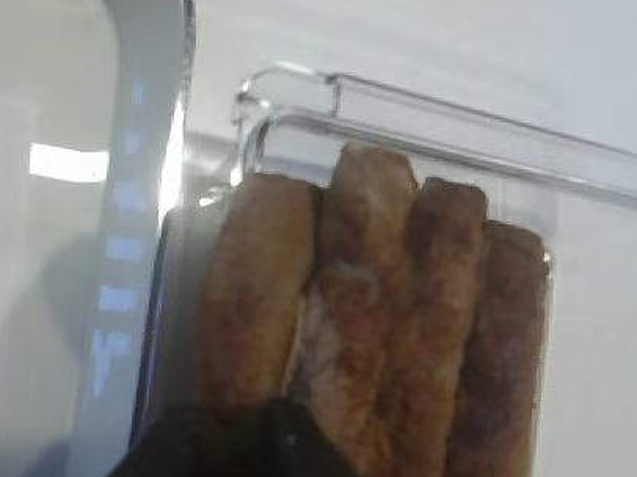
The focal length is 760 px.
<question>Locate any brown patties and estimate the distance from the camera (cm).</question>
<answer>x=418, y=363, 14cm</answer>
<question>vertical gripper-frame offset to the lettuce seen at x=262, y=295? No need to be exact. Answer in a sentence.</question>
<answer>I can't see the lettuce here.</answer>
